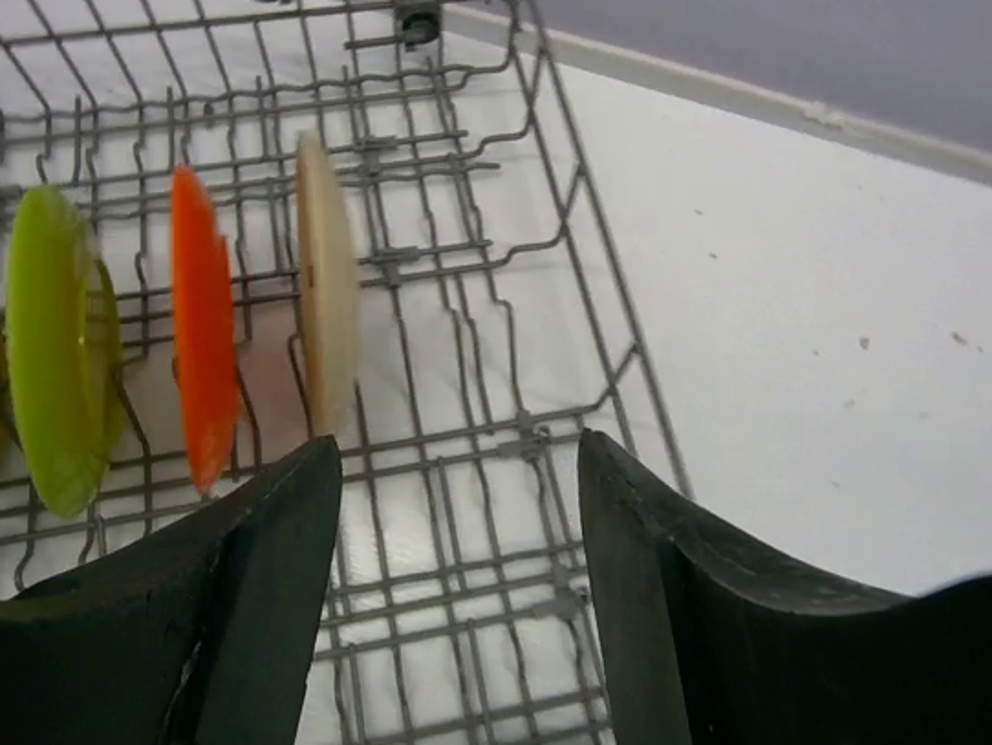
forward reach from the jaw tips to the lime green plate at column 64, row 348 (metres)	0.10
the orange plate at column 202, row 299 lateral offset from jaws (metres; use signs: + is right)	-0.10
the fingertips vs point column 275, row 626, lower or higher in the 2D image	higher
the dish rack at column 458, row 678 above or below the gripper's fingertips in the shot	below
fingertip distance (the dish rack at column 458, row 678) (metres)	0.24
